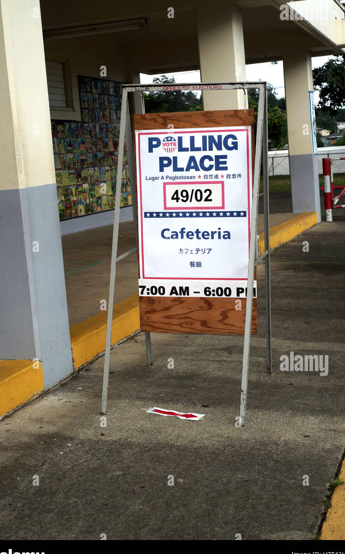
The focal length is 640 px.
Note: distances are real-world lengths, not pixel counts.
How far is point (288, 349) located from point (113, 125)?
1078 cm

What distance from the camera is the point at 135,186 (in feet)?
16.1

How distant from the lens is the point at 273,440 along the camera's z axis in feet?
12.8

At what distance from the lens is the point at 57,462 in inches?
147

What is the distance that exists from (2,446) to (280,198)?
2008 cm

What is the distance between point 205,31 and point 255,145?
18.6 feet

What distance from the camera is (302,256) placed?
10367mm

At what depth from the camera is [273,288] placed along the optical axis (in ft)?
26.5

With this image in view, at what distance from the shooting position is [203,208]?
4.57 meters

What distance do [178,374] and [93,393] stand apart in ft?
2.35

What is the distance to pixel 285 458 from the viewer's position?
144 inches

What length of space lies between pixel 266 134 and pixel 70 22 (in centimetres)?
665

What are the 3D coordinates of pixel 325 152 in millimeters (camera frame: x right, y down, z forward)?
(9820, -7964, 40784)

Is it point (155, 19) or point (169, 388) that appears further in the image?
point (155, 19)

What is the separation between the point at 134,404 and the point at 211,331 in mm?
760

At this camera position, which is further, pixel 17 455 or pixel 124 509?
pixel 17 455

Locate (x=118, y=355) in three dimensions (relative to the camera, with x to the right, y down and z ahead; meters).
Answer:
(-0.48, 0.70, 5.70)

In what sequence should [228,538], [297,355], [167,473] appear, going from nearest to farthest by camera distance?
[228,538] < [167,473] < [297,355]

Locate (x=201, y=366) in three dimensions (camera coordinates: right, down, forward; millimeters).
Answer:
(239, 741, 5312)

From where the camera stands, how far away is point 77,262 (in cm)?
980

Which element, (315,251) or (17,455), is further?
(315,251)

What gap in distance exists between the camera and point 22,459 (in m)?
3.79

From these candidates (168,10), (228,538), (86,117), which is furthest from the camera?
(86,117)
